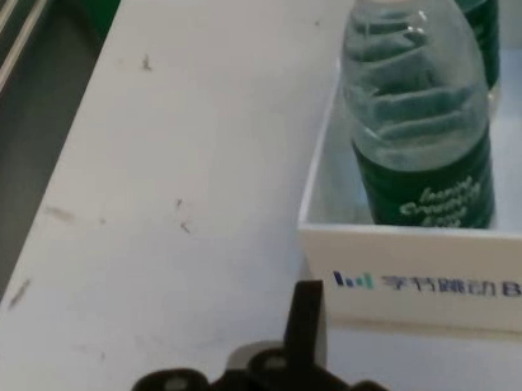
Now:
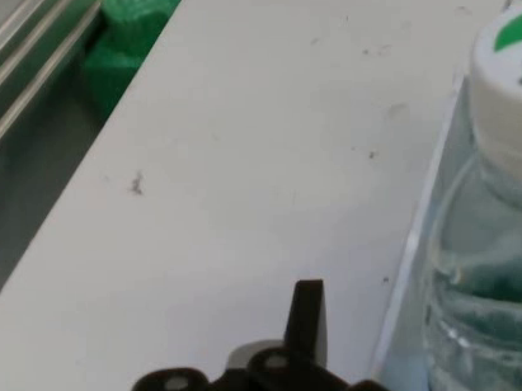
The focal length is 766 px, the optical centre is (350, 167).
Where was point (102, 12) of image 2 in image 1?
out of view
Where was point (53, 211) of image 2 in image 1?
[88, 89]
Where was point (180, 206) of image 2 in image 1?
[181, 75]
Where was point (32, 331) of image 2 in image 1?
[92, 168]
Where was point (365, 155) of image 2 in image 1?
[312, 24]
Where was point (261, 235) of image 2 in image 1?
[243, 87]
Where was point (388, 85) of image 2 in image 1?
out of view
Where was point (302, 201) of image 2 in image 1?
[270, 61]
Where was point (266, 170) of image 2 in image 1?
[240, 43]
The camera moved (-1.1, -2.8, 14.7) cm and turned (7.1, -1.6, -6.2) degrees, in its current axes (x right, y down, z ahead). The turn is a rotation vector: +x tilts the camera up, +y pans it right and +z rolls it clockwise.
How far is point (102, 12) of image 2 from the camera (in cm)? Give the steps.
Same point in image 1: out of view, so can't triangulate
Depth by eye ≈ 66.0 cm
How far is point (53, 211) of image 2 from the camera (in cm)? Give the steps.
Same point in image 1: (88, 89)
Lens distortion: small
With the camera's turn undone = (88, 89) rotated by (-7.1, 1.6, 6.2) degrees = (118, 158)
Shift in x = 118 - 53 = 65 px
Pixels from centre = 118 - 350 = -232 px
Depth = (focal length · move right - pixels from centre · move ahead) / shift = (766 · (-1.1) - (-232) · 14.7) / 65 = (-842.6 - (-3410.4)) / 65 = 2567.8 / 65 = 39.5 cm
